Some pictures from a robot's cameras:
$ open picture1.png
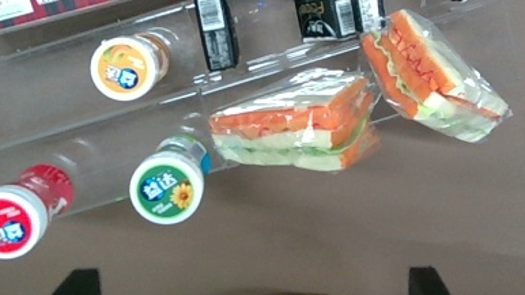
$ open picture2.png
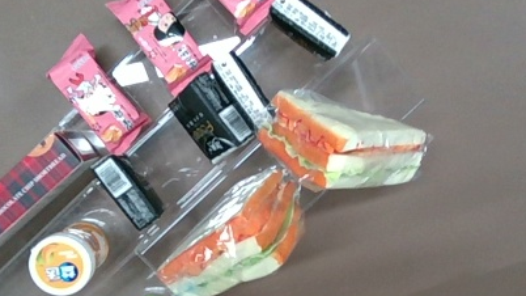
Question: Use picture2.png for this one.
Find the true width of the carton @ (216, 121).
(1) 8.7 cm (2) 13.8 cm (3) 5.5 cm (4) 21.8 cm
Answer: 3

